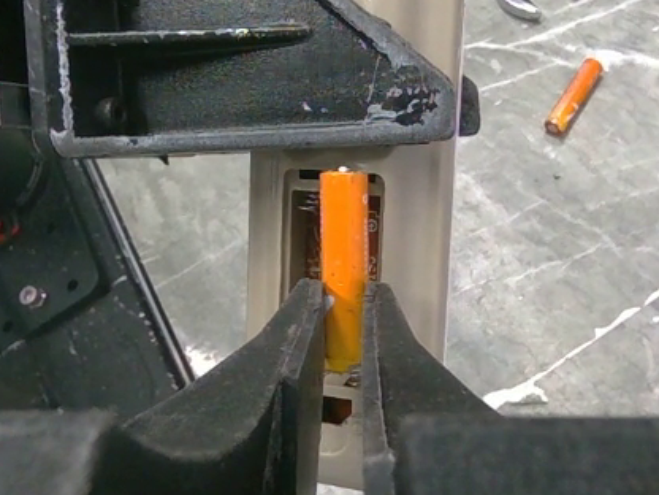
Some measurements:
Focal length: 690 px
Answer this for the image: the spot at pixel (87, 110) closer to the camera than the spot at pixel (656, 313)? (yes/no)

yes

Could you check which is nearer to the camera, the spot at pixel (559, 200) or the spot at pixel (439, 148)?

the spot at pixel (439, 148)

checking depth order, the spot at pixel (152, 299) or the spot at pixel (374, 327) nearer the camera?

the spot at pixel (374, 327)

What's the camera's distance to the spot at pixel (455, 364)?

31.1 centimetres

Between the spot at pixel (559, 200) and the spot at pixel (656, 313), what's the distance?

6.8 centimetres

